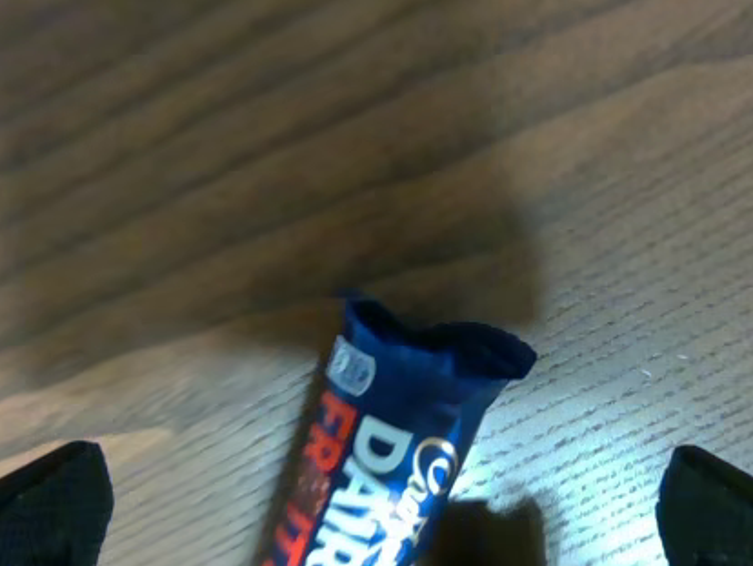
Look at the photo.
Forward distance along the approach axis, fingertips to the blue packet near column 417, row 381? The remaining forward travel before the fingers are even with the blue packet near column 417, row 381 is 0.015 m.
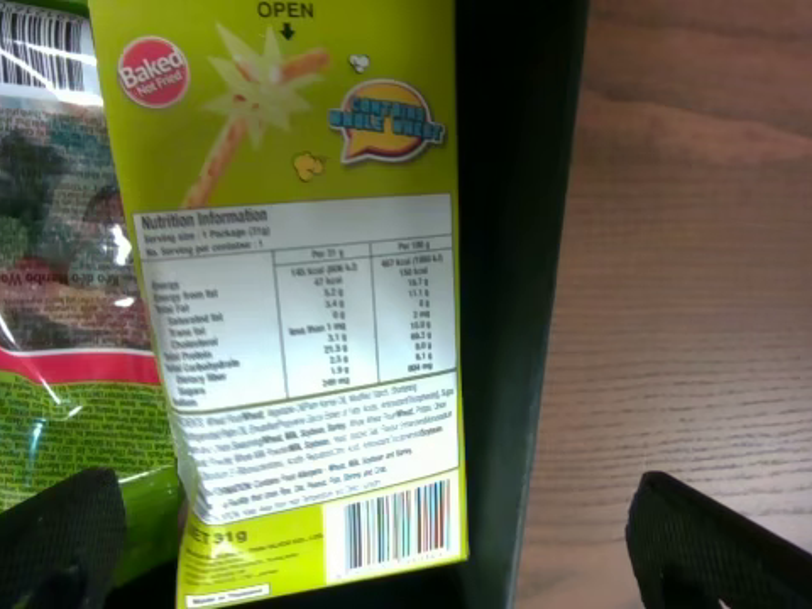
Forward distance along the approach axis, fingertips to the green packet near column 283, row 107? The remaining forward travel before the fingers are even with the green packet near column 283, row 107 is 0.055 m.
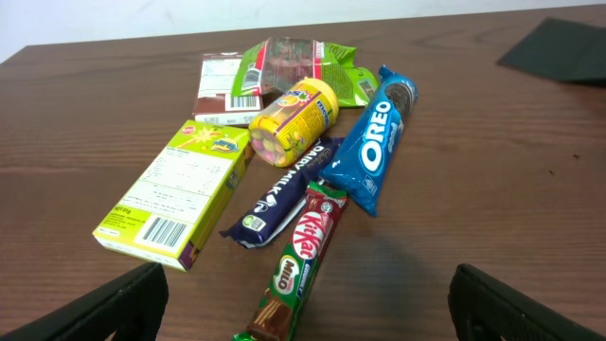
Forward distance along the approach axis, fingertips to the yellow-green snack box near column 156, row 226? The remaining forward travel before the fingers are even with the yellow-green snack box near column 156, row 226 is 0.125 m.
